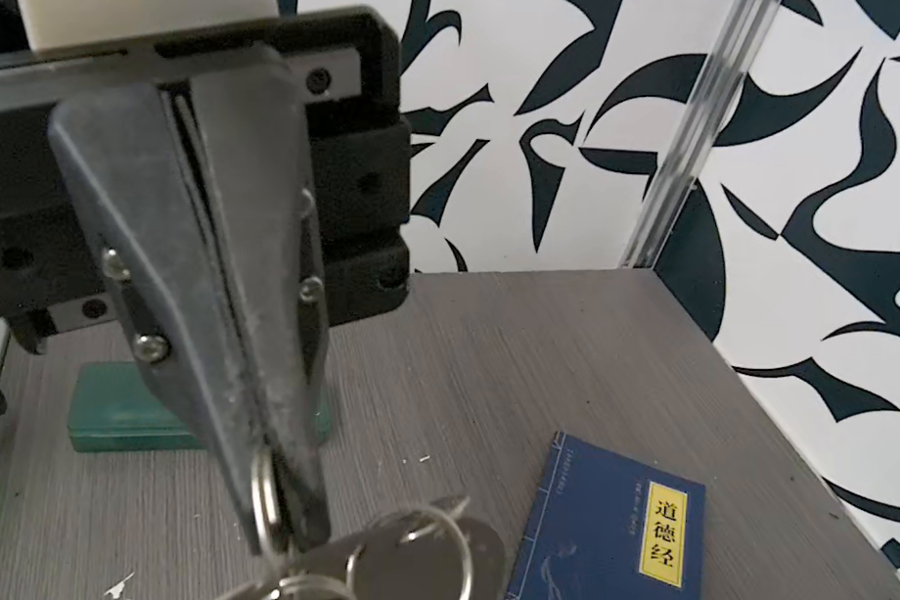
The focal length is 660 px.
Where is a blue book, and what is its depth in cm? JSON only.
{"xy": [609, 561], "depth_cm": 49.0}
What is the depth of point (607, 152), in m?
0.784
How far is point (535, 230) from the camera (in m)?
0.831
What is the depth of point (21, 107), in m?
0.117
